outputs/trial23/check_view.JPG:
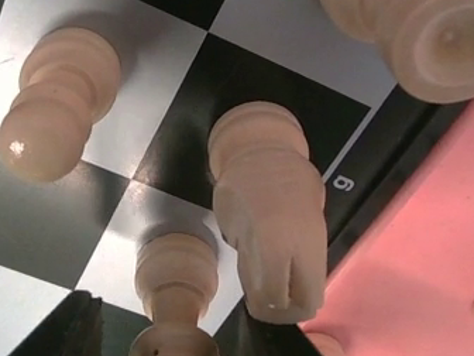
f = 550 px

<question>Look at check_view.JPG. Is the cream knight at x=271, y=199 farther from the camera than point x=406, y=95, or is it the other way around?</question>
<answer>point x=406, y=95</answer>
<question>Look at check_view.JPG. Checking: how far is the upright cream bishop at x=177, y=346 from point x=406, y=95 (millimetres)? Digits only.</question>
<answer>57</answer>
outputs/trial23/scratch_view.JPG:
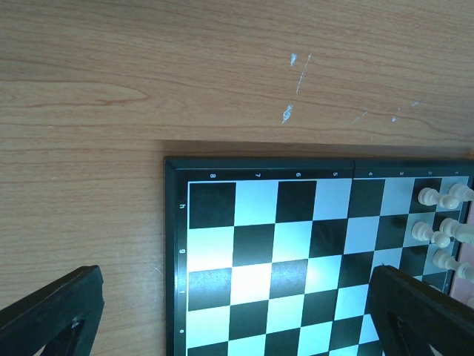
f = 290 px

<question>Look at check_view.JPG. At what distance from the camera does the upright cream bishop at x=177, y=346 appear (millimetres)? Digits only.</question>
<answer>91</answer>
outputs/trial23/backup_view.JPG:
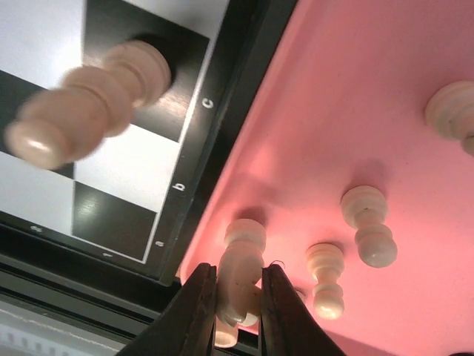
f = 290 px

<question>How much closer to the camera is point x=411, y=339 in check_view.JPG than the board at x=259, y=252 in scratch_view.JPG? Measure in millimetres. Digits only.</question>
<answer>64</answer>
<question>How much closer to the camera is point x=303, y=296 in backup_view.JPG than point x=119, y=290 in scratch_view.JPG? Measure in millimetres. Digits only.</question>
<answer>67</answer>
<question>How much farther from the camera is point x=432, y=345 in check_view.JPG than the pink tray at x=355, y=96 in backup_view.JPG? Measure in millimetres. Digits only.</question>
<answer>67</answer>
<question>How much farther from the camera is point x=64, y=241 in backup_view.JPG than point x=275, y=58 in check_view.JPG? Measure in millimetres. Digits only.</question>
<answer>34</answer>
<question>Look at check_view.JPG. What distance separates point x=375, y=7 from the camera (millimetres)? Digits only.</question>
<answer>70</answer>
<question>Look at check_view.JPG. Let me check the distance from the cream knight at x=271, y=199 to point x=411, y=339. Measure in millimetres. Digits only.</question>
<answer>97</answer>
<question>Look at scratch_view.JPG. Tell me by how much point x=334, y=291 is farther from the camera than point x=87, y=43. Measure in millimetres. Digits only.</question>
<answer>76</answer>
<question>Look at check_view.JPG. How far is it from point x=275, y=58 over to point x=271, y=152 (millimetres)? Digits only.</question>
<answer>18</answer>
